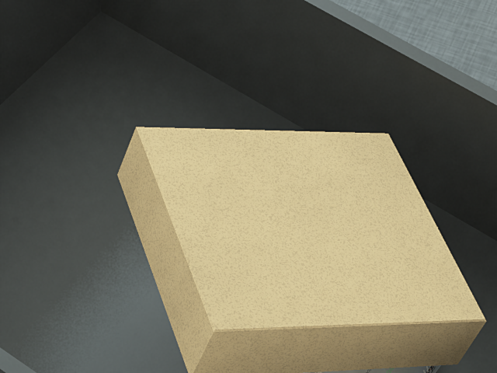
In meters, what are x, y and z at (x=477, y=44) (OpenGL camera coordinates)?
(0.155, 0.096, -1.046)

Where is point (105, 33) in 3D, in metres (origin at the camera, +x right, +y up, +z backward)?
(-0.097, 0.103, -1.040)

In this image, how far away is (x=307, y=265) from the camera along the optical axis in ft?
2.559

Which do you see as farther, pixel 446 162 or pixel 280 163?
pixel 446 162

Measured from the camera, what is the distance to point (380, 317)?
30.34 inches

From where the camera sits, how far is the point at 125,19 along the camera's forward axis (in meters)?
1.040

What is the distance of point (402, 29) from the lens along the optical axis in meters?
1.053

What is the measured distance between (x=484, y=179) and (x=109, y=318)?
23.6 centimetres

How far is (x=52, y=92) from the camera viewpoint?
1.009 m

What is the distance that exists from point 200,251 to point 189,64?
0.945 feet

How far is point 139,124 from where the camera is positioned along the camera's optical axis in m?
0.995

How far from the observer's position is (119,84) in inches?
39.94

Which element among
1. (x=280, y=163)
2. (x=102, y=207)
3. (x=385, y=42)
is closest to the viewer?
(x=280, y=163)

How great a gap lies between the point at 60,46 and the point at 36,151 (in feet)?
0.284

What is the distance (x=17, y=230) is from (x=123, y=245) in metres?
0.066

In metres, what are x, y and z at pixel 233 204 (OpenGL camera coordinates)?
(-0.008, -0.009, -0.794)

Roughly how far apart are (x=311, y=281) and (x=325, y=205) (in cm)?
6.0

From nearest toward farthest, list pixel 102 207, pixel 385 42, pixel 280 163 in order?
pixel 280 163
pixel 385 42
pixel 102 207

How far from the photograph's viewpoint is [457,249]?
94.4cm

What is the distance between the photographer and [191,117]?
999 mm

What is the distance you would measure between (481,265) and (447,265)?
12.6 cm

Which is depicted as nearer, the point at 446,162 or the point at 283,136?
the point at 283,136

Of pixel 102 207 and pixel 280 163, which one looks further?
pixel 102 207
